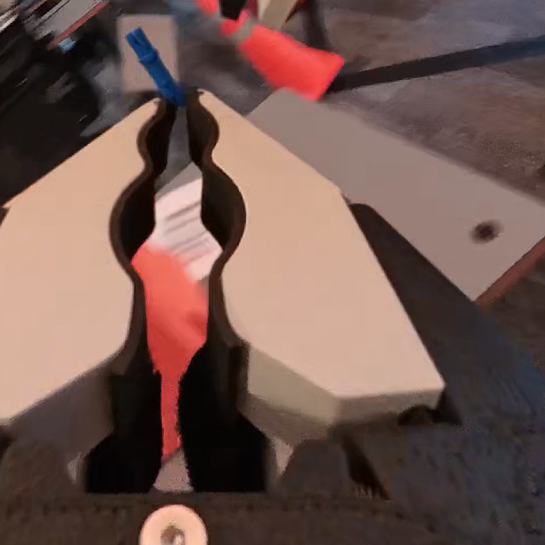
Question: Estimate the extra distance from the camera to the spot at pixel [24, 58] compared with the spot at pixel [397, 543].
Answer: 2.32 m.

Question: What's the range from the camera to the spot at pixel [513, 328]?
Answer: 1.51 m.

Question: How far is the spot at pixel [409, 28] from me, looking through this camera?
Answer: 2.44 m.

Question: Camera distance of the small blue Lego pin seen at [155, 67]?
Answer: 0.13 m.

